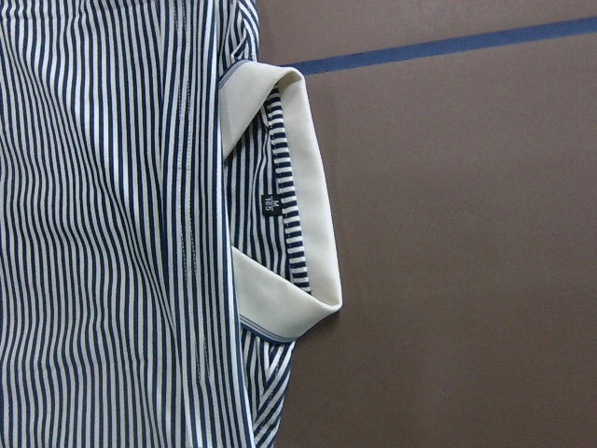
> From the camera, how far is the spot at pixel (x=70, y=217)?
30.9 centimeters
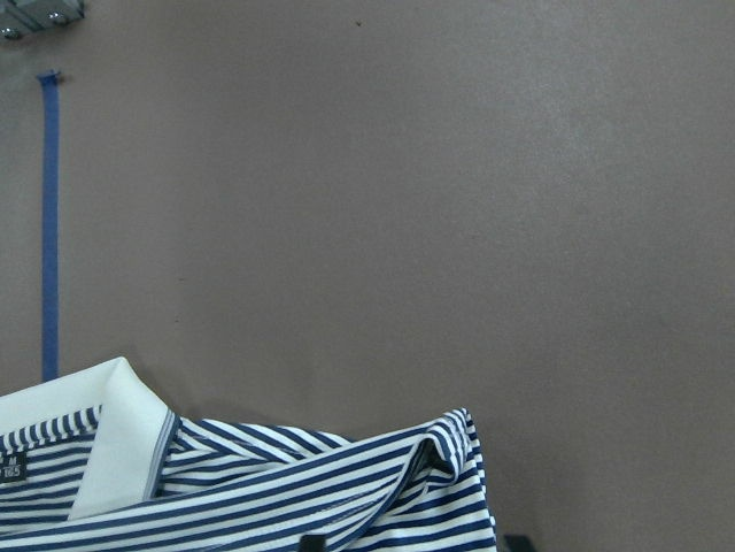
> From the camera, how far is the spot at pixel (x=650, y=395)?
21.3 centimeters
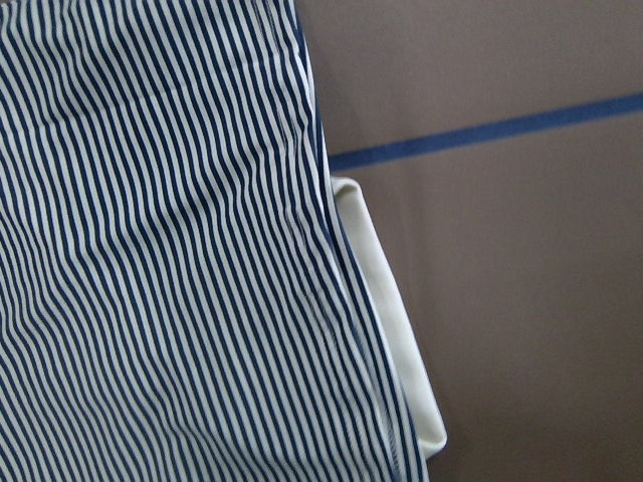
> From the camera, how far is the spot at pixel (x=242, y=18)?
25.5 centimeters
